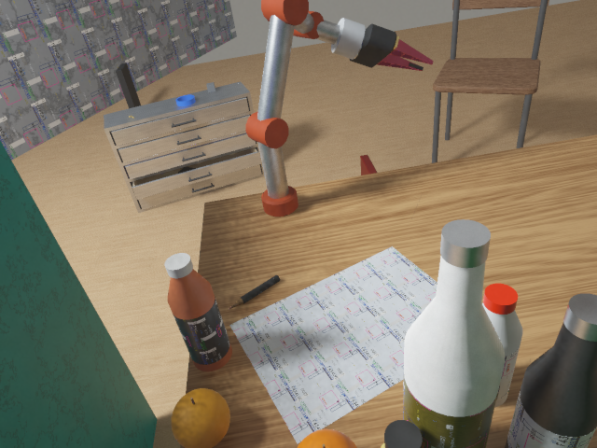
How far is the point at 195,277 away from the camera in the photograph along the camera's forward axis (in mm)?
530

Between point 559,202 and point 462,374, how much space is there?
599 mm

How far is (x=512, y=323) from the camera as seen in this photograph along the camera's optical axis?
1.447ft

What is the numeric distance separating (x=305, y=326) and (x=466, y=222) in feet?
1.255

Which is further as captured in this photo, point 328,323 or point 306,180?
point 306,180

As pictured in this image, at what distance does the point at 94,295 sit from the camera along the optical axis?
6.194ft

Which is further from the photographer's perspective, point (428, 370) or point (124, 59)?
point (124, 59)

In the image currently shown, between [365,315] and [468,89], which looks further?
[468,89]

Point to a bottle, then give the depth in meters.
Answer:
[454,348], 0.322 meters

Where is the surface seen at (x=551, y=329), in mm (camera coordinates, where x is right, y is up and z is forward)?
(328, -137, 580)

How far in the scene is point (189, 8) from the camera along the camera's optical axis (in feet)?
15.070

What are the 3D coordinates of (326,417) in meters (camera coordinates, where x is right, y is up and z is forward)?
(0.032, -0.225, 0.522)

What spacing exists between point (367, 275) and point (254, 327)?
0.194m

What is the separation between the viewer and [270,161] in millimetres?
812

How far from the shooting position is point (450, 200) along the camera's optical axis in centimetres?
84.1

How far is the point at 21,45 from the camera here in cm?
313.5

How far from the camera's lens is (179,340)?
162.7 cm

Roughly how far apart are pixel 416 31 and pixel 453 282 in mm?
4834
